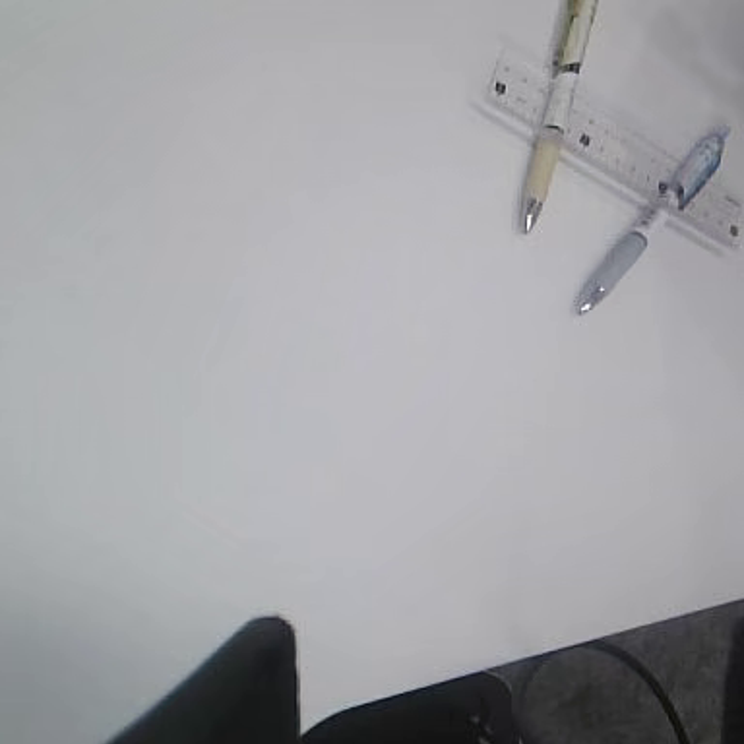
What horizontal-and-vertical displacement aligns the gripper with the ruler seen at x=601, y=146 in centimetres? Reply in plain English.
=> The sideways and vertical offset from the gripper's axis to the ruler seen at x=601, y=146 is 4.9 cm to the right and 3.3 cm up.
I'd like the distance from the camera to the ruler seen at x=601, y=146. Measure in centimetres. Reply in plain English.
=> The picture puts the ruler seen at x=601, y=146 at a depth of 49.9 cm.
